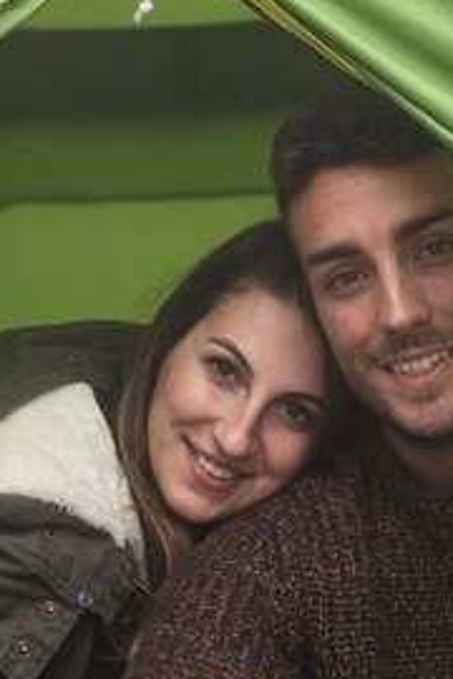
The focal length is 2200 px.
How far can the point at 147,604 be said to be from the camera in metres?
1.80

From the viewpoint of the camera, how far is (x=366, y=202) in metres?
1.74

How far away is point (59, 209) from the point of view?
2.42 m

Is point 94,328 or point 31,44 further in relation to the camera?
point 31,44

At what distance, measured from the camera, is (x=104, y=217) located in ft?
7.94

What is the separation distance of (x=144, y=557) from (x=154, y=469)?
76mm

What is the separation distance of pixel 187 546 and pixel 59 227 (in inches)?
28.5

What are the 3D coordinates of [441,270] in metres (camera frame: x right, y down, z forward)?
(0.17, -0.05, 1.73)

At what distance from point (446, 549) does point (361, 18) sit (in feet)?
1.40

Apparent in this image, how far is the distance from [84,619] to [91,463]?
5.0 inches

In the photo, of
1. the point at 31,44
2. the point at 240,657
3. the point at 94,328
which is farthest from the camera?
the point at 31,44

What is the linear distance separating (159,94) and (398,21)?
80cm

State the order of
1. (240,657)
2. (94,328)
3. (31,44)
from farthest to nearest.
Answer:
(31,44), (94,328), (240,657)

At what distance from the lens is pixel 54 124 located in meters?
2.38

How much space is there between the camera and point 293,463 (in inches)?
71.9

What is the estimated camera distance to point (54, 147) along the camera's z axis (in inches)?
94.1

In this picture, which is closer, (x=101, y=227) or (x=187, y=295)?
(x=187, y=295)

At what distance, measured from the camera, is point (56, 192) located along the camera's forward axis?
2.41 metres

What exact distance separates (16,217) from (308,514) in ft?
2.54

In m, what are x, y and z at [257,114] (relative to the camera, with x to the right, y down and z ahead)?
(0.03, -0.24, 2.38)

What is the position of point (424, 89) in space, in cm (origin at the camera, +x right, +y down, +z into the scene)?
(14, -18, 156)

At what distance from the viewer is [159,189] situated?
7.90 ft

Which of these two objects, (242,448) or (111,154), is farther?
(111,154)
